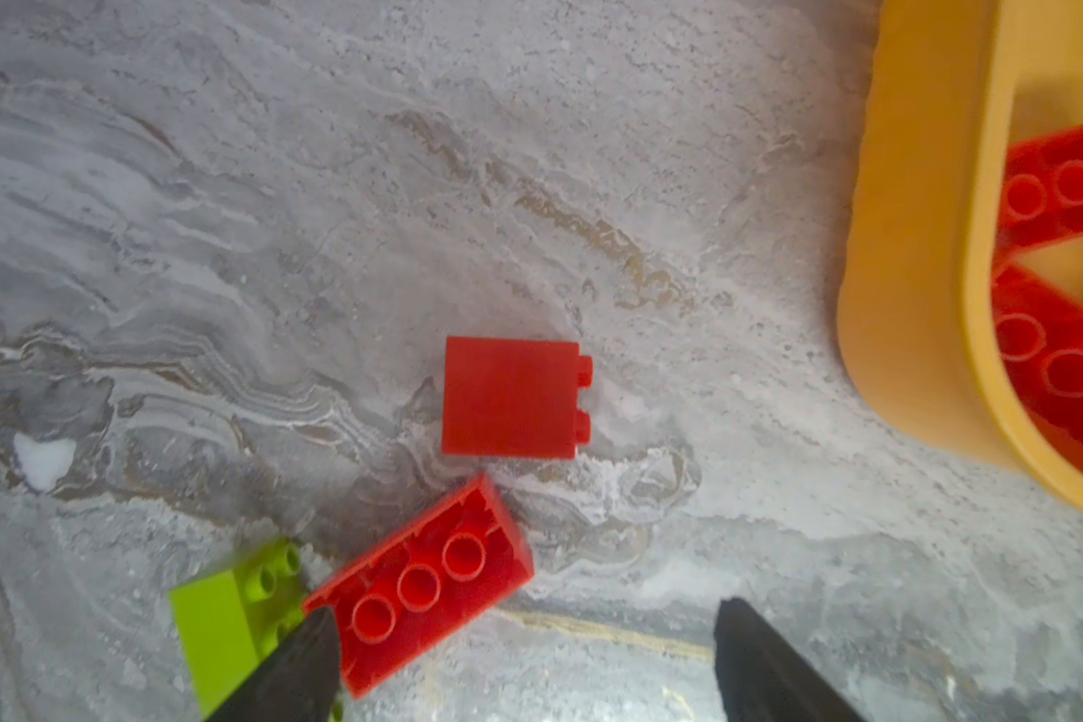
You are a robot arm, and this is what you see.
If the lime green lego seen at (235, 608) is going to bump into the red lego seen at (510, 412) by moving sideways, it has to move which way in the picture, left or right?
right
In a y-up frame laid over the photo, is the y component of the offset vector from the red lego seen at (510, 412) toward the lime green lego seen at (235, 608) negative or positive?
negative
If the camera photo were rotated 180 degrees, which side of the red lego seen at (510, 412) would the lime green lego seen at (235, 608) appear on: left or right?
right
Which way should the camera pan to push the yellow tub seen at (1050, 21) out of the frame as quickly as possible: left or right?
left
